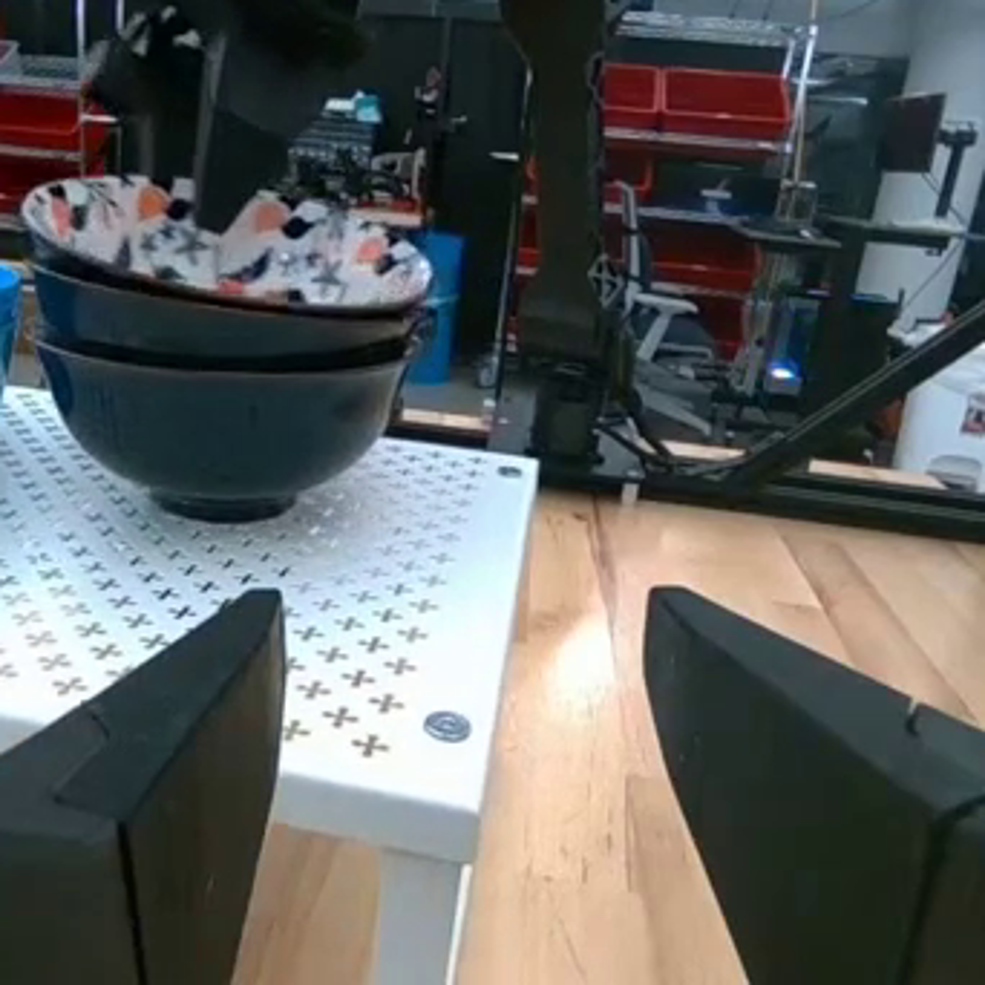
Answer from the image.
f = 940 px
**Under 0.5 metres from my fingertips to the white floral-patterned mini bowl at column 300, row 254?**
Yep

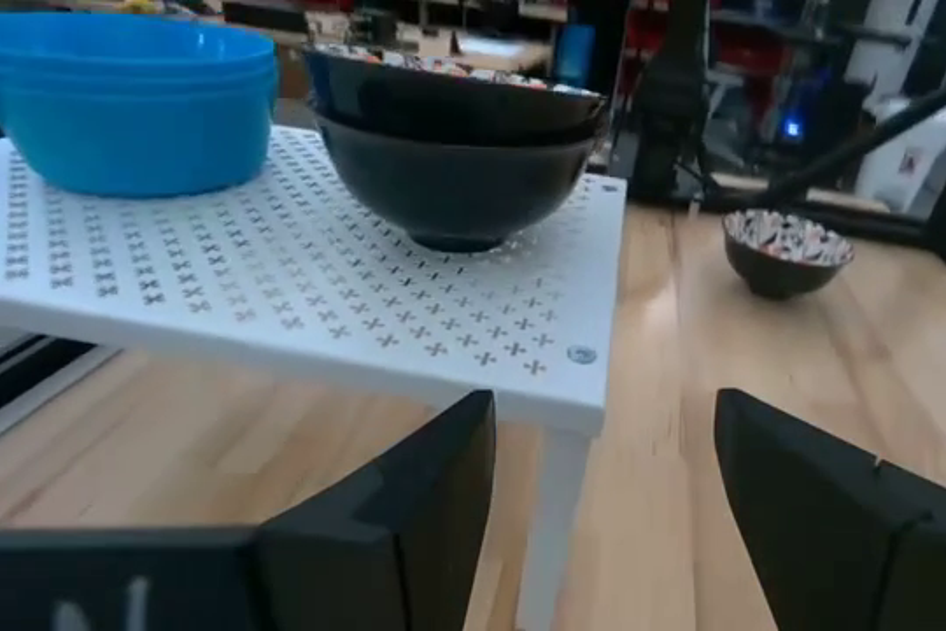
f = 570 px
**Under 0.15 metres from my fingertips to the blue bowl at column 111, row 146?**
Nope

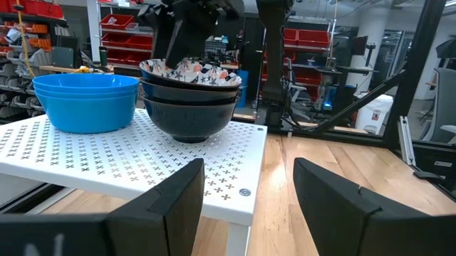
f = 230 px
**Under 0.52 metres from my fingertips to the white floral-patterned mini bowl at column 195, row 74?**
Yep

